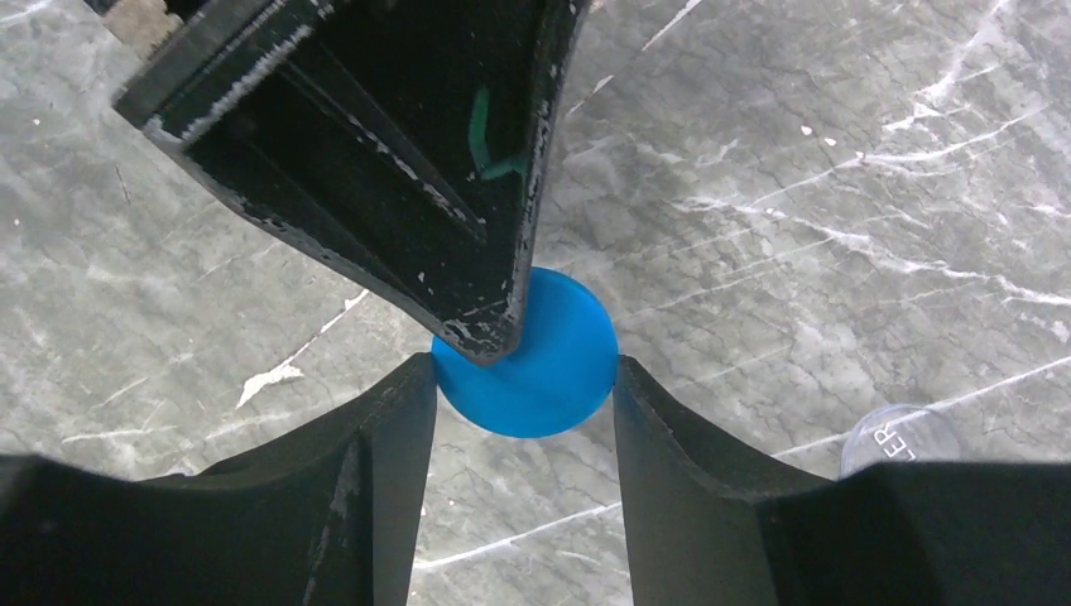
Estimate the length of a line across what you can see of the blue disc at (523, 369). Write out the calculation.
True size ≈ 5.0 cm
Endpoints: (461, 414), (605, 310)
Size in the image = √((605 − 461)² + (414 − 310)²) = 178 px
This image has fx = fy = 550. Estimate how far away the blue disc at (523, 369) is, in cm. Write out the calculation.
Distance from the camera = focal length × true size / size in the image = 550 × 5.0 / 178 = 15.4 cm
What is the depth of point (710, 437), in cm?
9.1
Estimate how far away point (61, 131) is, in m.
0.235
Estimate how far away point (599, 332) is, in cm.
14.3
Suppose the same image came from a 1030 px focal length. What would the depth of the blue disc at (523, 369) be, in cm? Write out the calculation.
Distance from the camera = focal length × true size / size in the image = 1030 × 5.0 / 178 = 28.9 cm
